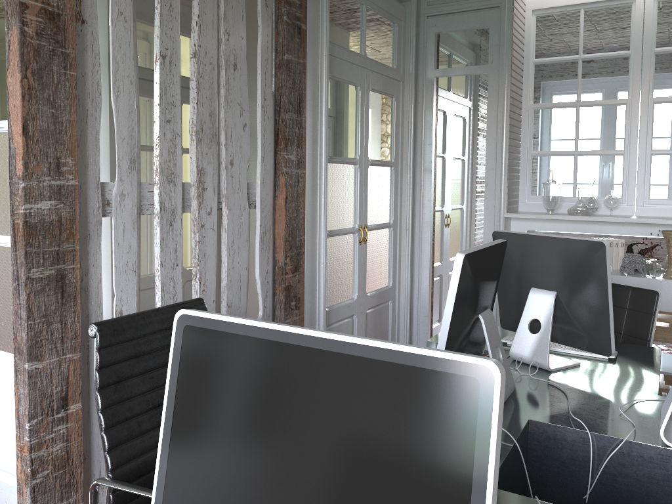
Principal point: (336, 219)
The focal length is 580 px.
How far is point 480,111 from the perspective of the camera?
5.40 m

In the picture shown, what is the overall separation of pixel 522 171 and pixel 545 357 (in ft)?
7.33

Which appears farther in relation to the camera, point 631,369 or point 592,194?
point 592,194

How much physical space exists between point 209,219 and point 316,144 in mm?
825

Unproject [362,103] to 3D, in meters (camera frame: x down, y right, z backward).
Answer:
(-0.70, 0.16, -3.48)

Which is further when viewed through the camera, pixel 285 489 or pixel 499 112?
pixel 499 112

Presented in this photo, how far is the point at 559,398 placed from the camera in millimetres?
1833

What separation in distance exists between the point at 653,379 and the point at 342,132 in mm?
1985

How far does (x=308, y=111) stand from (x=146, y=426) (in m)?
1.74

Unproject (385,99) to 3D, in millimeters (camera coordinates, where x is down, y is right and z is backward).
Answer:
(-784, 323, -3791)

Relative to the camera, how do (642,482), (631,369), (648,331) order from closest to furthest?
(642,482)
(631,369)
(648,331)

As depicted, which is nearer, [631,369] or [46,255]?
[46,255]

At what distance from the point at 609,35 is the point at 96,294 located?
11.5 feet

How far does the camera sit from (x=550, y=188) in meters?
3.79

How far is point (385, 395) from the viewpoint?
686mm

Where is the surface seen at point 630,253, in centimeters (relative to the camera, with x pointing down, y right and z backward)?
(21, 184, -363)

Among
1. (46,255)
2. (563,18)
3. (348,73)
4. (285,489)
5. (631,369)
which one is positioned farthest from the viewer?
(563,18)

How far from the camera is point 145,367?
166 centimetres

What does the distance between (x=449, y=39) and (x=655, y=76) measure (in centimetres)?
133

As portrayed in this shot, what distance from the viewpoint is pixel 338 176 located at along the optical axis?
3.31m

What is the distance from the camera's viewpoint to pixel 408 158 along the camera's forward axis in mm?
4002

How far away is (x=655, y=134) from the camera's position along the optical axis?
12.1 feet

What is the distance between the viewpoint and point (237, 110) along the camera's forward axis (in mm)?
2494
